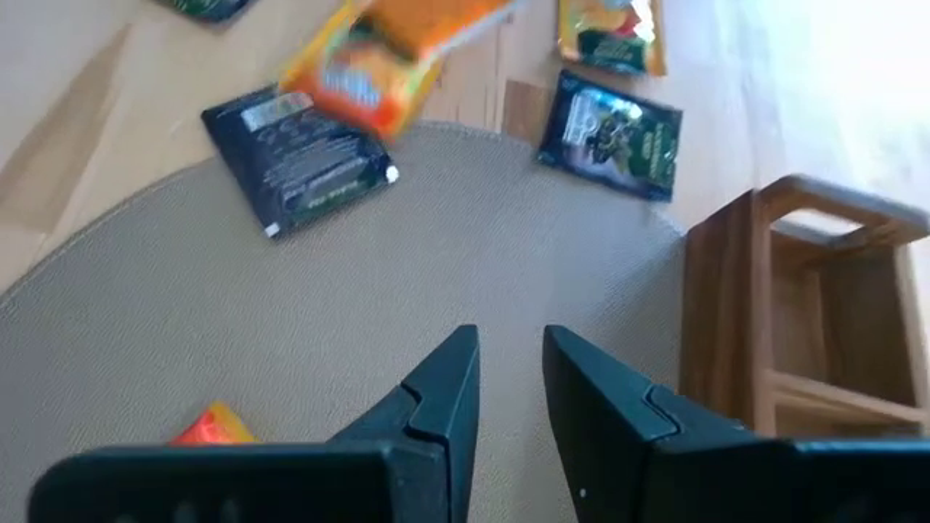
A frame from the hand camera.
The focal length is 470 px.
Say whether the arm needs to shift left or right to align with the dark sachet at 612,131.

right

How far does the dark sachet at 612,131 lie from the point of view of this shot? Roughly is fine.

~26 cm

